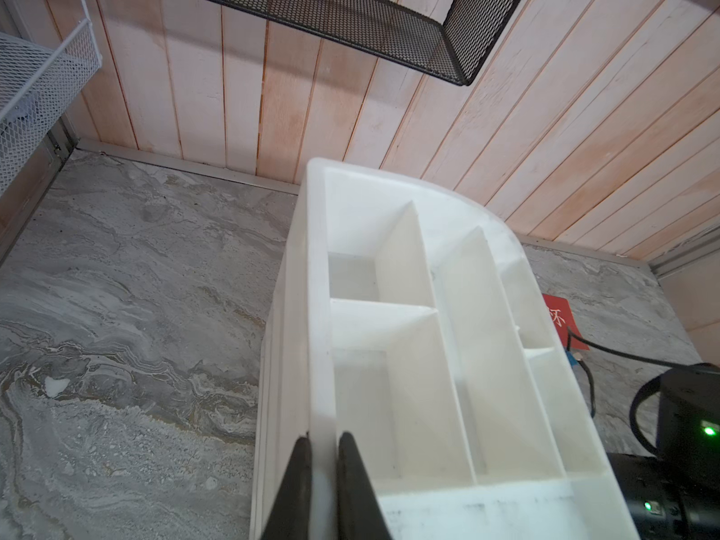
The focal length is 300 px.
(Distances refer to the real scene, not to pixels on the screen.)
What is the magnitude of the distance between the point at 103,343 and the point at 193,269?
11.9cm

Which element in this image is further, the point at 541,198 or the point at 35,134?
the point at 541,198

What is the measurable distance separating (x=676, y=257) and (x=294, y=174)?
0.805 meters

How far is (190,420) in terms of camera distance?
0.287 meters

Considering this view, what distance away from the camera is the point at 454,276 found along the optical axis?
8.31 inches

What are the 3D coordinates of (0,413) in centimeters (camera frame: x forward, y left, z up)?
(23.6, 32.8, -12.2)

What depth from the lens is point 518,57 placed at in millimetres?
405

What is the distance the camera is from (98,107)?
391 millimetres

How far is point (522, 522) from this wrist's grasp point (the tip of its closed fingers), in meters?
0.120

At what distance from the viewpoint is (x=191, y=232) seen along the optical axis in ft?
1.269

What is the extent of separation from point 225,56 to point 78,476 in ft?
1.467

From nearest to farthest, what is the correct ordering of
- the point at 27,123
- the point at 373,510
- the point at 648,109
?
the point at 373,510 → the point at 27,123 → the point at 648,109

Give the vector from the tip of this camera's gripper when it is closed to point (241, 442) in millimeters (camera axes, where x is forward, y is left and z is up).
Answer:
(202, 111, -114)

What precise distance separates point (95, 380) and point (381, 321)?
0.312m

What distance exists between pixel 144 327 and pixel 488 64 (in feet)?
1.670

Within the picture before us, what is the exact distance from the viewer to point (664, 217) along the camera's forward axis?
2.123ft

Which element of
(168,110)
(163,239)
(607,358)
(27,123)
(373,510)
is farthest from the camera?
(607,358)

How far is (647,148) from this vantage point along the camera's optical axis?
523mm

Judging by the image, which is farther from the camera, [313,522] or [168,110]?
[168,110]

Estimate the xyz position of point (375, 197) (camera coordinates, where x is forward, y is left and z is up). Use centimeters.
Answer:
(17.1, -0.7, 3.7)

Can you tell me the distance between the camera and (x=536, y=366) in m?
0.190

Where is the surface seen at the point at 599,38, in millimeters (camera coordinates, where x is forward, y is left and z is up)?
(397, -277, 255)

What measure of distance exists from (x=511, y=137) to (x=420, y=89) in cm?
16.5

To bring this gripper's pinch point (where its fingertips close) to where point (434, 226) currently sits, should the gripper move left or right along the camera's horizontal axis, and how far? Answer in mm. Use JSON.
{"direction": "right", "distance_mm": 55}

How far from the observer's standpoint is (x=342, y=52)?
0.378 metres

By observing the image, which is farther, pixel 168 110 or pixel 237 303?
pixel 168 110

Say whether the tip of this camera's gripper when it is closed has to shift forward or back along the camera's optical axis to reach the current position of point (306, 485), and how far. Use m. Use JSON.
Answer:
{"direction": "back", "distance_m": 0.023}
